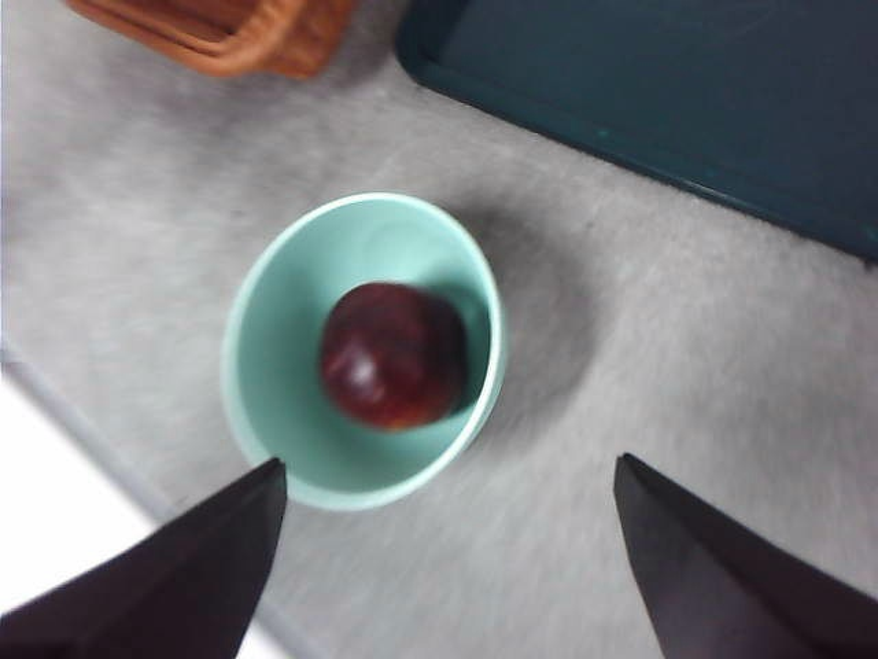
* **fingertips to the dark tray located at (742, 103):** right by 11.7 cm; up by 6.6 cm; forward by 16.1 cm
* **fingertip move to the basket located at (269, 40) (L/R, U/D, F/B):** left by 8.2 cm; up by 9.2 cm; forward by 20.6 cm
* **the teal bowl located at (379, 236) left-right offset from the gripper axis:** left by 3.1 cm
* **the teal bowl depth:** 26.7 cm
